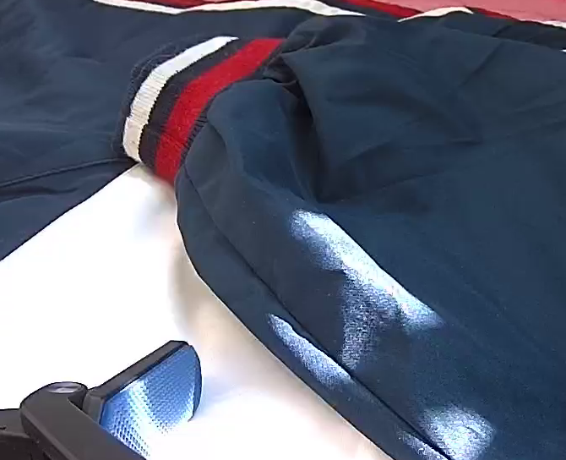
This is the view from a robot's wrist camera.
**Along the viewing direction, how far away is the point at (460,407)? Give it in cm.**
12.3 centimetres.

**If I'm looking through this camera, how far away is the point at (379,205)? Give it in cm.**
19.2 centimetres.

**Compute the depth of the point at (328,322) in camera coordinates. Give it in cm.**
14.0 centimetres.

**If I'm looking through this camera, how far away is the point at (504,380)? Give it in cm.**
13.0 centimetres.

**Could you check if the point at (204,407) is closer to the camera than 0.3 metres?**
Yes.

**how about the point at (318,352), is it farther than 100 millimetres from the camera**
Yes.

